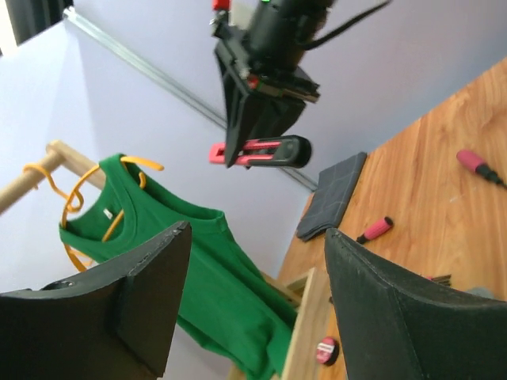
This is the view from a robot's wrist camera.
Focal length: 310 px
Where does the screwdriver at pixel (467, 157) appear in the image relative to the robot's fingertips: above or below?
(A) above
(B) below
(A) above
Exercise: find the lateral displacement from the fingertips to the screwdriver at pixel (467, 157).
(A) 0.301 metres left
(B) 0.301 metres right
(B) 0.301 metres right
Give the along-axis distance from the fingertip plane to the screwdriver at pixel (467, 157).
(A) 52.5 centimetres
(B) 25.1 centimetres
(B) 25.1 centimetres
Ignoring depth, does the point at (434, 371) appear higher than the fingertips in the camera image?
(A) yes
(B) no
(B) no
